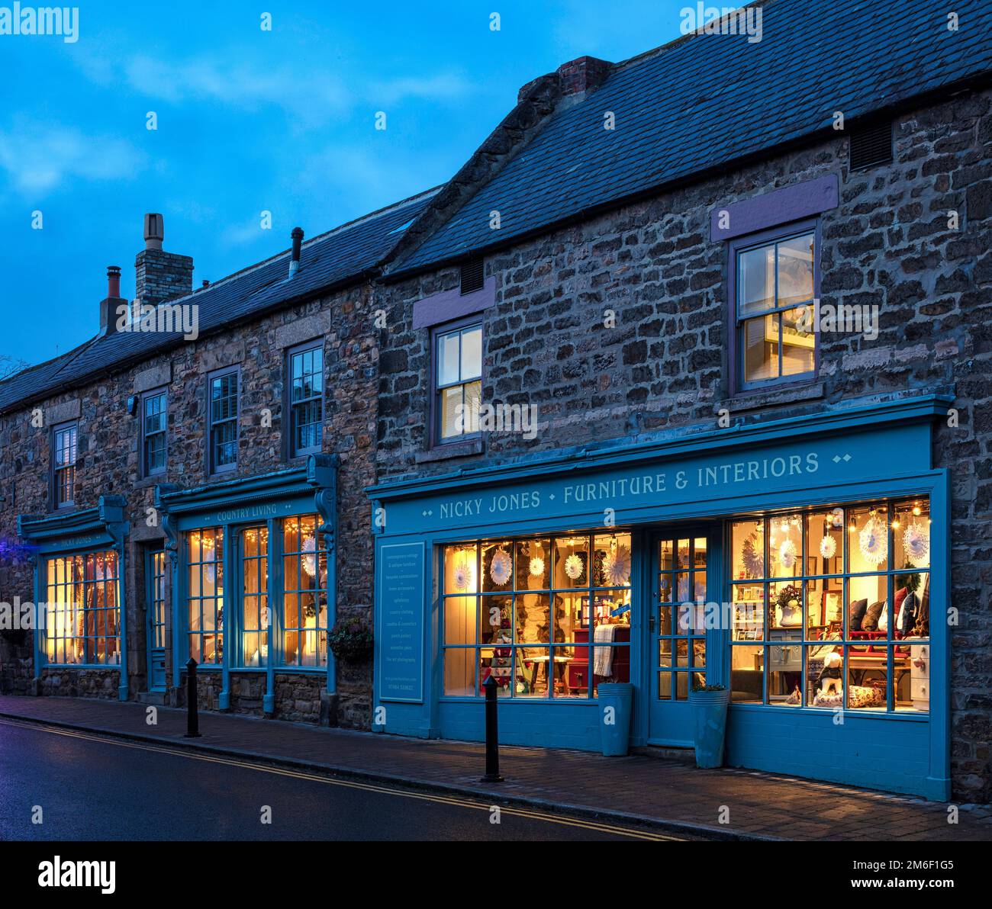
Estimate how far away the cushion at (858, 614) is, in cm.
1151.6
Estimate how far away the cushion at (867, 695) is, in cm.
1134.4
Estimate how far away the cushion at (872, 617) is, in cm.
1139.1
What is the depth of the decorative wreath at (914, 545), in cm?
1098.4
